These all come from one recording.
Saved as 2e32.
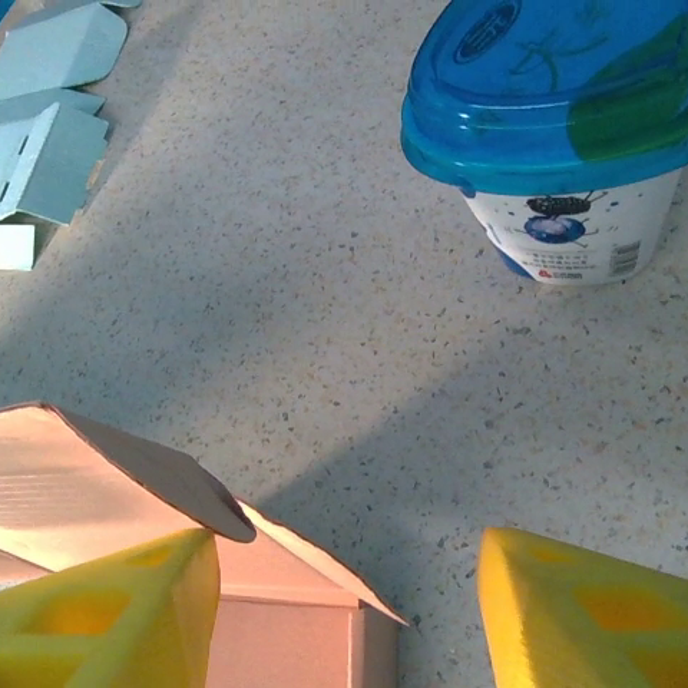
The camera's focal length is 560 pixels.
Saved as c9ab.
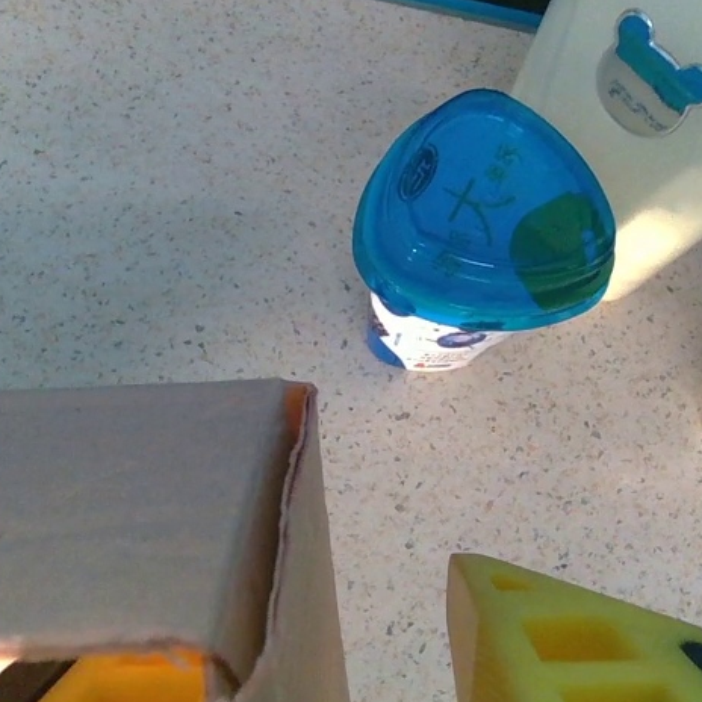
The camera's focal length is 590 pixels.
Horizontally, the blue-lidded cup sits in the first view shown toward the right.
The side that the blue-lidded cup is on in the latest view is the right.
